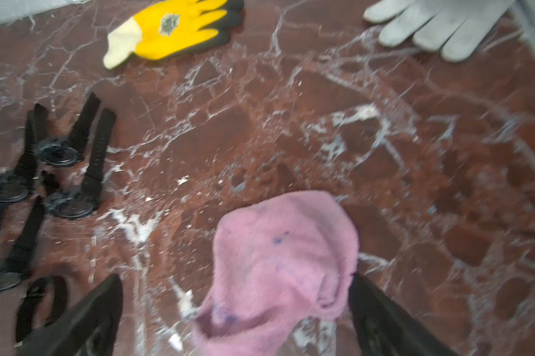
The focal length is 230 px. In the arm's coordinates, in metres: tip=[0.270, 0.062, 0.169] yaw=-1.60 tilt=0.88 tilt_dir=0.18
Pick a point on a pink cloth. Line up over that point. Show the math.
Pink cloth: pixel (286, 243)
Spot straight below the gripper: (269, 269)
Offset right in the image ≈ 0.015 m
Offset up in the image ≈ 0.019 m
Image right, in the arm's axes = (cos(yaw), sin(yaw)) = (cos(-1.60), sin(-1.60)) = (-0.029, -1.000)
Image up, in the arm's axes = (-sin(yaw), cos(yaw)) = (1.000, -0.029)
Move = offset right × image right + offset up × image up = 0.015 × (-0.029, -1.000) + 0.019 × (1.000, -0.029) = (0.019, -0.016) m
Goal = tip + move = (0.270, 0.062) + (0.019, -0.016) = (0.289, 0.046) m
Distance to move = √(0.019² + (-0.016)²) = 0.025 m
Lined up before the move (within 0.02 m)? 0.025 ≥ 0.02, so no
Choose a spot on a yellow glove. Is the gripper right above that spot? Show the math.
Yellow glove: pixel (183, 24)
Spot straight below the gripper: (269, 269)
Offset right in the image ≈ -0.120 m
Offset up in the image ≈ 0.322 m
Image right, in the arm's axes = (cos(yaw), sin(yaw)) = (cos(-1.60), sin(-1.60)) = (-0.029, -1.000)
Image up, in the arm's axes = (-sin(yaw), cos(yaw)) = (1.000, -0.029)
Move = offset right × image right + offset up × image up = -0.120 × (-0.029, -1.000) + 0.322 × (1.000, -0.029) = (0.325, 0.111) m
Goal = tip + move = (0.270, 0.062) + (0.325, 0.111) = (0.595, 0.173) m
Distance to move = √(0.325² + 0.111²) = 0.343 m
Lined up (within 0.02 m)? 0.343 ≥ 0.02, so no
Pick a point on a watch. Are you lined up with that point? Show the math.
Watch: pixel (59, 150)
Spot straight below the gripper: (269, 269)
Offset right in the image ≈ -0.288 m
Offset up in the image ≈ 0.134 m
Image right, in the arm's axes = (cos(yaw), sin(yaw)) = (cos(-1.60), sin(-1.60)) = (-0.029, -1.000)
Image up, in the arm's axes = (-sin(yaw), cos(yaw)) = (1.000, -0.029)
Move = offset right × image right + offset up × image up = -0.288 × (-0.029, -1.000) + 0.134 × (1.000, -0.029) = (0.142, 0.284) m
Goal = tip + move = (0.270, 0.062) + (0.142, 0.284) = (0.412, 0.346) m
Distance to move = √(0.142² + 0.284²) = 0.318 m
Lined up (within 0.02 m)? 0.318 ≥ 0.02, so no
